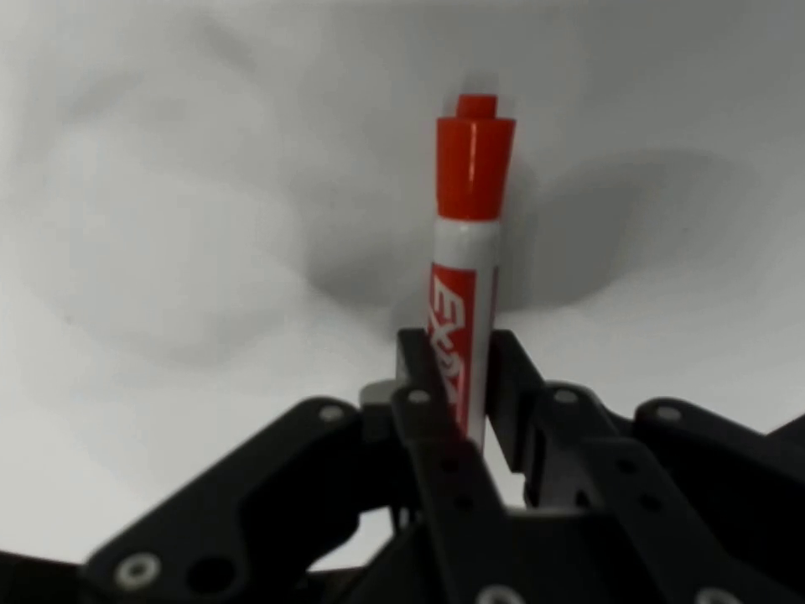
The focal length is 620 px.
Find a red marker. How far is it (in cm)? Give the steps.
Position in the image: (466, 244)
Endpoints: (431, 267), (497, 273)
Span in pixels = sqrt((497 - 431)**2 + (273 - 267)**2) = 66 px
Actual span ~ 1.6 cm
Depth = focal length * actual span / span in pixels = 620 * 1.6 / 66 = 15.0 cm
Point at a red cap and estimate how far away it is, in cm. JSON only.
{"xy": [475, 169], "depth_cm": 14.5}
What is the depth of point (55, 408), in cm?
20.3
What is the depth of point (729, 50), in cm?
15.3
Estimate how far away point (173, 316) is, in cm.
18.8
